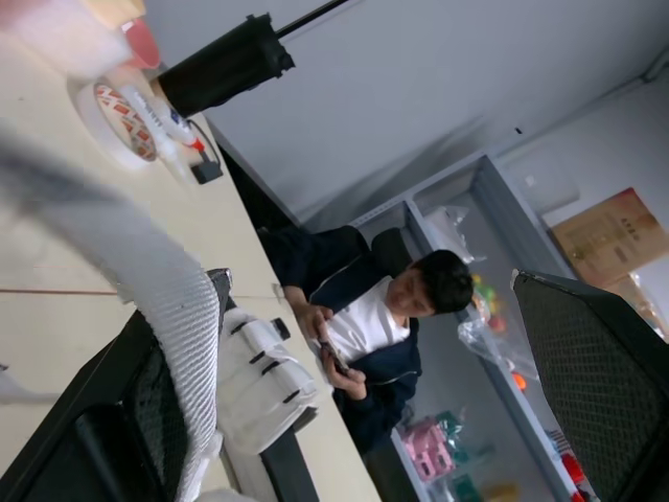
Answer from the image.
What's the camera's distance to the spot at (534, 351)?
About 96 mm.
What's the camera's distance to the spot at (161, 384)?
About 63 mm.
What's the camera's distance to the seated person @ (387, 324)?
About 1260 mm.
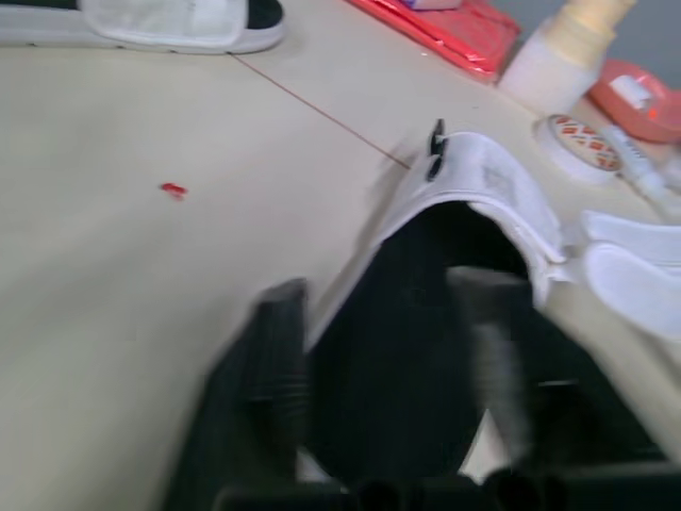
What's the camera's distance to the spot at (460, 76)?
About 418 mm.
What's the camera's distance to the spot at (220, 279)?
About 188 mm.
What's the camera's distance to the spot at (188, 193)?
About 207 mm.
